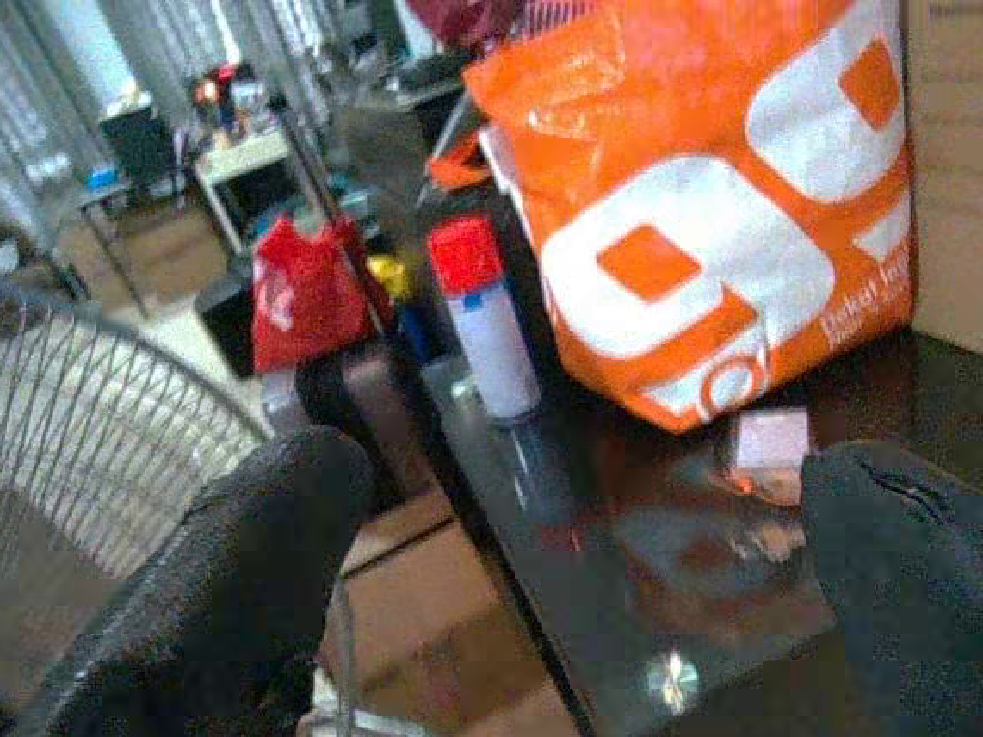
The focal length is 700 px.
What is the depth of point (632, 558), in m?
0.49
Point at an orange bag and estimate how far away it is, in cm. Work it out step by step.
Location: (708, 150)
Edge pixels: (538, 251), (905, 127)
Apparent size = sqrt((905 - 538)^2 + (251 - 127)^2) = 387 px
True size: about 28.6 cm
Depth = focal length * true size / apparent size = 700 * 28.6 / 387 = 51.7 cm
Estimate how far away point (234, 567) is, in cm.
6.9
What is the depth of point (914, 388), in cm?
54.3
